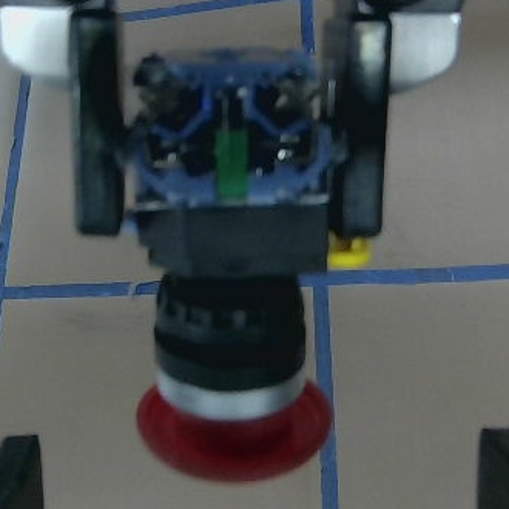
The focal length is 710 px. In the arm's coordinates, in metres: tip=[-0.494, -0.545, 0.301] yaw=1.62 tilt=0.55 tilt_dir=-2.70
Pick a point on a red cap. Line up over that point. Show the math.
Red cap: pixel (267, 446)
Where the gripper would land: (296, 460)
Offset right in the image ~ -0.008 m
Offset up in the image ~ 0.004 m
Image right, in the arm's axes = (cos(yaw), sin(yaw)) = (cos(1.62), sin(1.62)) = (-0.049, 0.999)
Image up, in the arm's axes = (-sin(yaw), cos(yaw)) = (-0.999, -0.049)
Move = offset right * image right + offset up * image up = -0.008 * (-0.049, 0.999) + 0.004 * (-0.999, -0.049) = (-0.004, -0.008) m
Target = tip + move = (-0.494, -0.545) + (-0.004, -0.008) = (-0.498, -0.553) m
Length of the move = sqrt((-0.004)**2 + (-0.008)**2) = 0.009 m
Lined up before moving (within 0.02 m)? 0.009 < 0.02, so yes
